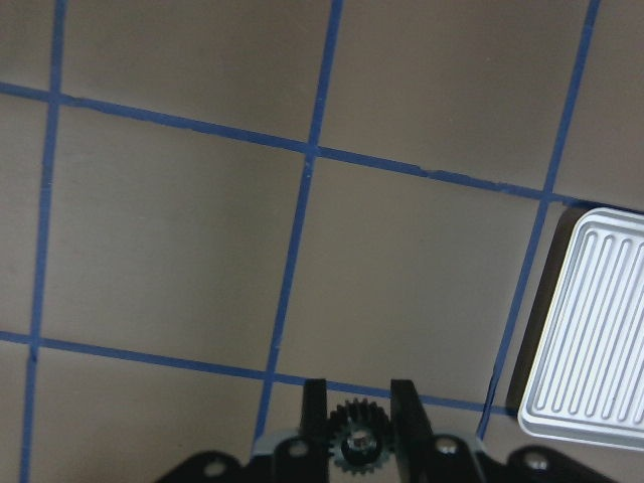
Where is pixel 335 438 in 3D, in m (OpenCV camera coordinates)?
(0.004, 0.062, 0.146)

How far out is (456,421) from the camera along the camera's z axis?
515 mm

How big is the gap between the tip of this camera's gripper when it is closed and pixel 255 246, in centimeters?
31.8

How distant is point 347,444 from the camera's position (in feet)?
0.490

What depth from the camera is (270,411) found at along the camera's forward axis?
501 mm

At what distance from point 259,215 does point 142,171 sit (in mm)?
117

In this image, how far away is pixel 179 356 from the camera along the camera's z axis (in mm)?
483

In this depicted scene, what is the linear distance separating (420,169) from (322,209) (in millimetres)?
103

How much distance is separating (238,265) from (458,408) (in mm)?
285

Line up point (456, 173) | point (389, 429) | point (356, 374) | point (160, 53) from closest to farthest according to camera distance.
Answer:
point (389, 429)
point (160, 53)
point (456, 173)
point (356, 374)

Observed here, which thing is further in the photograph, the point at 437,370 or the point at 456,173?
the point at 437,370

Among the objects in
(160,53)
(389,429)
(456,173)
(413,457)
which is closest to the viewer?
(413,457)

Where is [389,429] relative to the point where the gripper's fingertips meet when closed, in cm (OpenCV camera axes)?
(1.0, 0.3, -0.9)

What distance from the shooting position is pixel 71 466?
0.502 meters

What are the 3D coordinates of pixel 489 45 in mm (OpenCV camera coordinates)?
(155, -184, 438)

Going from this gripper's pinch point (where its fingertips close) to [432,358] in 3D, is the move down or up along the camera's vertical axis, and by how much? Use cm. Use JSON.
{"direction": "down", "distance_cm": 6.7}

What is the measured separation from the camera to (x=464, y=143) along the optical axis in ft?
1.492

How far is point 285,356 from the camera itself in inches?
19.26

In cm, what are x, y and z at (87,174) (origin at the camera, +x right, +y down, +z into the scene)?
(-22.4, -6.3, 44.1)

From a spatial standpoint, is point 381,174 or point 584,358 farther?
point 584,358

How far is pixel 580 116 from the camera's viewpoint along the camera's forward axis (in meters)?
0.456

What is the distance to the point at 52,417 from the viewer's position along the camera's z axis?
1.604 ft

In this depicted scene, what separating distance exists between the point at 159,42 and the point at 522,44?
1.102ft

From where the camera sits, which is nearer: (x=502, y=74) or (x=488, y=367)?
(x=502, y=74)

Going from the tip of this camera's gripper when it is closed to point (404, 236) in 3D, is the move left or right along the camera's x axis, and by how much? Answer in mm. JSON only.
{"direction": "right", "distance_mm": 69}

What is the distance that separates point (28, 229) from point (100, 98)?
14.5 centimetres
